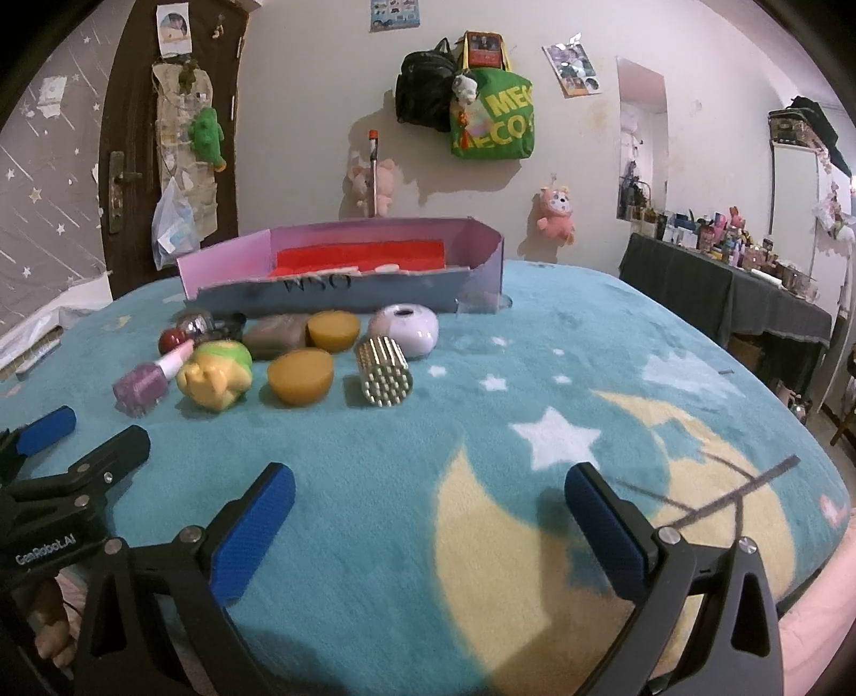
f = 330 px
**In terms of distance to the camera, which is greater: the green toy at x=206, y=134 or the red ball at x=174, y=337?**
The green toy

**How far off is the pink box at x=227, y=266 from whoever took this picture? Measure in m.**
0.335m

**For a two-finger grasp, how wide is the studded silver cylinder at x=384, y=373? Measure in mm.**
24mm

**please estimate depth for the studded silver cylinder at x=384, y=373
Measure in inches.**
6.2in

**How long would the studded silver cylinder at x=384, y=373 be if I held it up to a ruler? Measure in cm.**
3.7cm

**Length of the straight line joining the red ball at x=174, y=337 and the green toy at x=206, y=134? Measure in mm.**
1133mm

